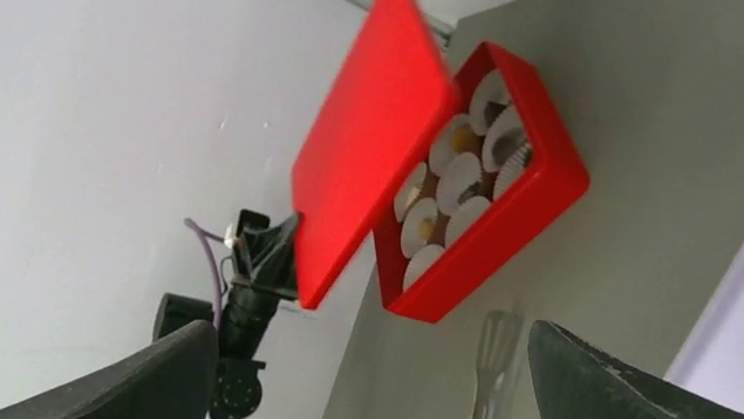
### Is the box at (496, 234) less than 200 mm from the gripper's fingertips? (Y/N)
N.

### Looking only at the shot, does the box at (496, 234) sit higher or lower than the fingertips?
Higher.

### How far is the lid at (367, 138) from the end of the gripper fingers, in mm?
312 mm.

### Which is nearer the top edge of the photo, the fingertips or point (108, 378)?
The fingertips.

